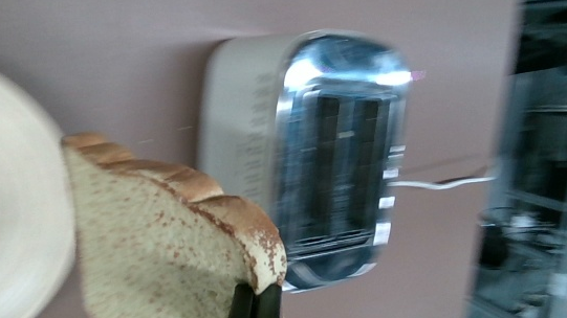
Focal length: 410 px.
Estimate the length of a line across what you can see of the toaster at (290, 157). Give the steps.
Real size ≈ 23.1 cm
Edge pixels: (198, 148), (398, 169)
Size in pixels = √((398 - 198)² + (169 - 148)²) = 201 px
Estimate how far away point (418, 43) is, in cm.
67.6
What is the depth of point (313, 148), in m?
0.369
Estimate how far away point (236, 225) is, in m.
0.158
